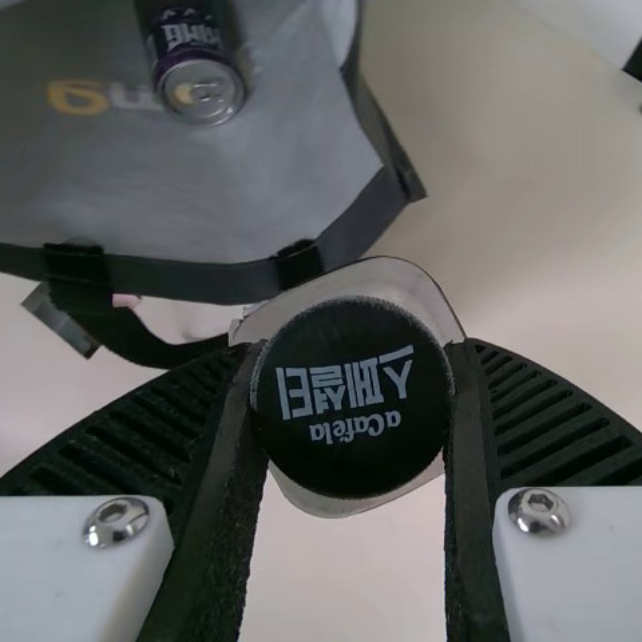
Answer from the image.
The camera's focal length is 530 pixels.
Width-wise, the black cap comes in at 36 mm.
